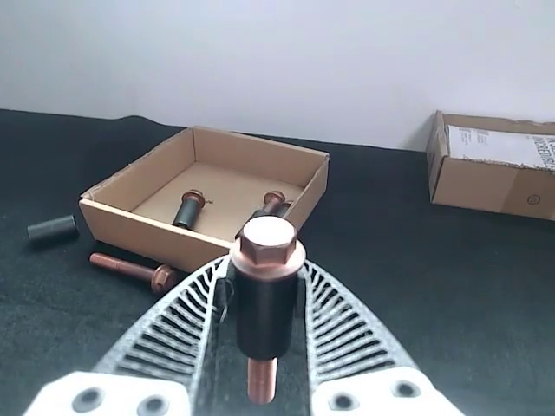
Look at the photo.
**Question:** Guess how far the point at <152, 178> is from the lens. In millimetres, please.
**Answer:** 382 millimetres.

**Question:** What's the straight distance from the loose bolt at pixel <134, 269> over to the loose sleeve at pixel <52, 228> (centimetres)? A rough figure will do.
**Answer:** 9 centimetres.

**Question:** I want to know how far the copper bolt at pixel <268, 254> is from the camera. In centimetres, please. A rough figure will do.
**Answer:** 12 centimetres.

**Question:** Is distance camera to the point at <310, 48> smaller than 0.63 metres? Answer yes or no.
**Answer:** Yes.

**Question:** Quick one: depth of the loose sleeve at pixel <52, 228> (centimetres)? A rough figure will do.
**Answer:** 33 centimetres.

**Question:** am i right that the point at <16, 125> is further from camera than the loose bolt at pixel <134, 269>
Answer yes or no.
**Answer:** Yes.

